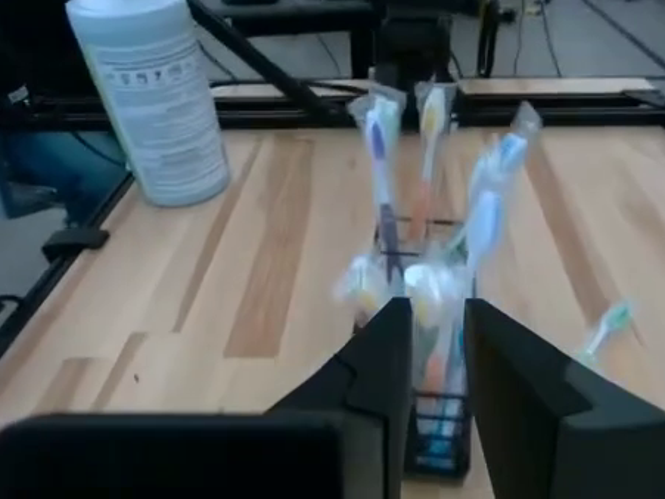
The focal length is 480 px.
**Question:** Give the along-axis distance from the fingertip plane to the toothbrush located at (614, 322). Give it in m. Tell me briefly.
**Answer:** Approx. 0.262 m.

**Question:** To center the gripper on the toothbrush located at (614, 322), go left or right? Tell me briefly.
**Answer:** Hmm, right.

**Question:** To center the gripper's aim on the toothbrush located at (614, 322), which vertical direction in the camera picture? Answer in a sentence.
**Answer:** Go down to aim at the toothbrush located at (614, 322).

